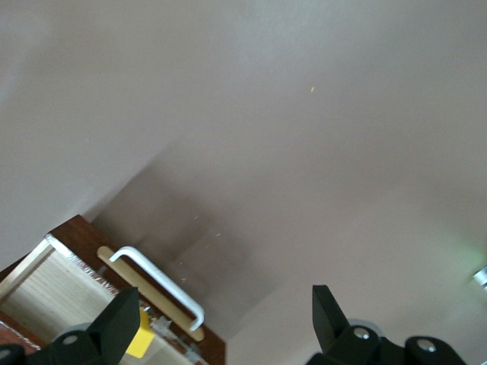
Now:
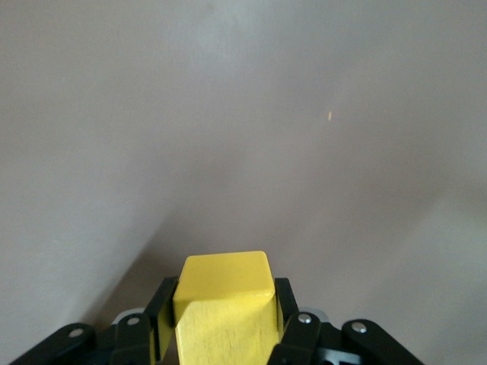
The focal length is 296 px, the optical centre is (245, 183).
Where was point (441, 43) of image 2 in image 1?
[409, 47]
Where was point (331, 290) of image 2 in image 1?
[289, 235]
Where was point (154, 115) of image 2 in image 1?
[178, 58]
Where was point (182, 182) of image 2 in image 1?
[188, 114]
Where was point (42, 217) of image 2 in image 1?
[83, 118]
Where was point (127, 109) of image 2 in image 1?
[160, 50]
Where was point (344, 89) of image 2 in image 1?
[324, 68]
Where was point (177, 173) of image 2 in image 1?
[186, 106]
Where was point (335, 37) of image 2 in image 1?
[324, 27]
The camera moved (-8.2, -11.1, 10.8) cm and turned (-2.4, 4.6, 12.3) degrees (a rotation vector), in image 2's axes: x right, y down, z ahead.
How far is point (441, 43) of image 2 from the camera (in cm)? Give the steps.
Same point in image 1: (409, 47)
Lens distortion: small
Without the rotation = (409, 47) rotated by (2.4, -4.6, -12.3) degrees = (350, 8)
Disparity in x = 350 - 441 = -91 px
Pixels from centre = 350 - 245 = 105 px
Depth = (focal length · move right - pixels from centre · move ahead) / disparity = (296 · (-8.2) - 105 · 10.8) / (-91) = (-2427.2 - 1134) / (-91) = -3561.2 / (-91) = 39.1 cm
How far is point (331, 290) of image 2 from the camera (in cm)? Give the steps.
Same point in image 1: (289, 235)
Lens distortion: small
Without the rotation = (289, 235) rotated by (2.4, -4.6, -12.3) degrees = (273, 214)
Disparity in y = 214 - 290 = -76 px
Pixels from centre = 214 - 183 = 31 px
Depth = (focal length · move down - pixels from centre · move ahead) / disparity = (296 · (-11.1) - 31 · 10.8) / (-76) = (-3285.6 - 334.8) / (-76) = -3620.4 / (-76) = 47.6 cm
